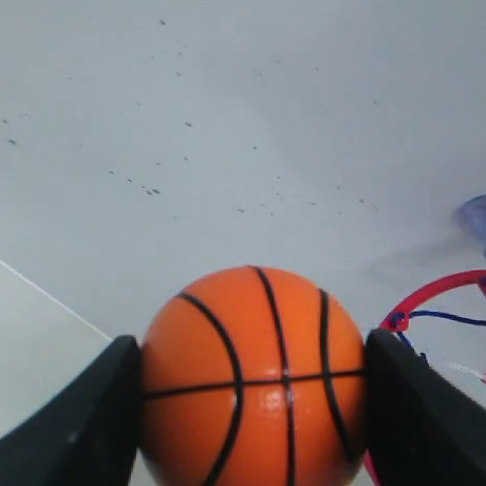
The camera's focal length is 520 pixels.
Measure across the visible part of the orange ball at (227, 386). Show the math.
Real size: about 4.5 cm
Opposite edges: (142, 386), (365, 386)
Apparent size = 365 - 142 = 223 px
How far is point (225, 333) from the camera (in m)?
0.100
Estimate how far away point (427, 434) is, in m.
0.084
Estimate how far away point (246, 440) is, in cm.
7.5
